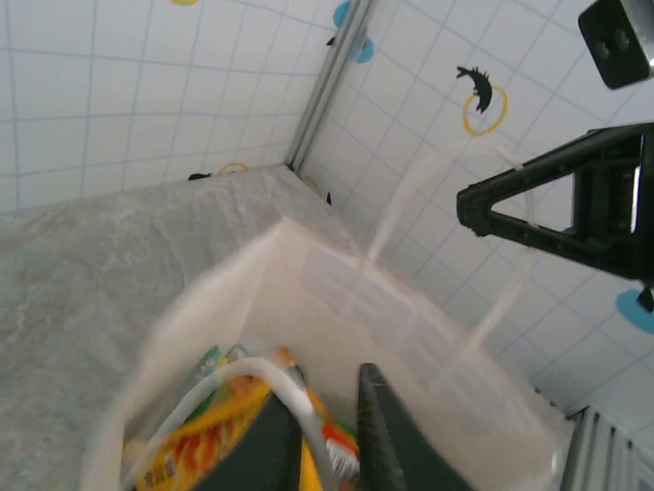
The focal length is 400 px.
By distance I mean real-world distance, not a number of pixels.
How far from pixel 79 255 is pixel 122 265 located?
0.051 metres

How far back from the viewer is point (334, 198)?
34.95 inches

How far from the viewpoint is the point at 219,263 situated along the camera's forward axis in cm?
57.6

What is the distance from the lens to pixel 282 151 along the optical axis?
2.862 feet

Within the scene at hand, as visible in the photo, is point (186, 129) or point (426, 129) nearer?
point (186, 129)

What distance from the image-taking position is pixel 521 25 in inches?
23.12

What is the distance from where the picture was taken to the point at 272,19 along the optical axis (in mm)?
617

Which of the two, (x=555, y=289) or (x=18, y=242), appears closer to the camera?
(x=18, y=242)

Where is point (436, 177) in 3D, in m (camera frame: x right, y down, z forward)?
(0.203, -0.128, 0.731)

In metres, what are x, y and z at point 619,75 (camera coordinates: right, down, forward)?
(0.136, -0.080, 0.184)

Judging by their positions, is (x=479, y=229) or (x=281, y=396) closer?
(x=281, y=396)

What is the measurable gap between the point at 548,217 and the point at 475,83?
246 mm

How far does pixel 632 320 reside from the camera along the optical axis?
60.4 centimetres

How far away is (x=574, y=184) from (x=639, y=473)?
66.0 centimetres

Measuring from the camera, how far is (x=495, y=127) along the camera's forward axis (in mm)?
649

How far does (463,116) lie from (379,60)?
0.629 ft

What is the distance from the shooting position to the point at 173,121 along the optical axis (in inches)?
24.13

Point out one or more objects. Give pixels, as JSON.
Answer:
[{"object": "cord handle", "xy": [235, 370]}]
